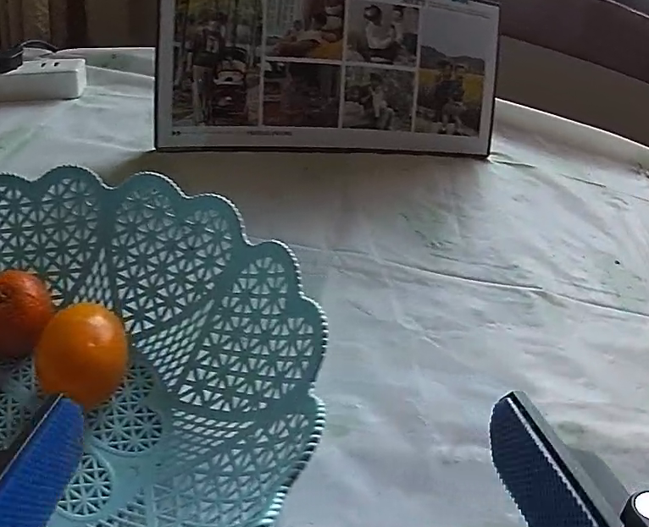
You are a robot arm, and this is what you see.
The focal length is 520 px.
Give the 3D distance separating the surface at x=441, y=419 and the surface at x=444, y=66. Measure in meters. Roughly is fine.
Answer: Around 0.31 m, point to point.
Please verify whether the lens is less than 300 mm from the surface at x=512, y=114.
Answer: No
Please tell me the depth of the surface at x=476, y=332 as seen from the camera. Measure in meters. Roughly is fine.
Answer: I'd say 0.27 m.
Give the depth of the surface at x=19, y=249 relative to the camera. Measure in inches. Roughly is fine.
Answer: I'd say 9 in.
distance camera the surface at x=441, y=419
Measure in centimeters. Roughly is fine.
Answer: The camera is 22 cm from the surface at x=441, y=419.
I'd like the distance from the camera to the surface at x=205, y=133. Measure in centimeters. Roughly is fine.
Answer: Its depth is about 39 cm.
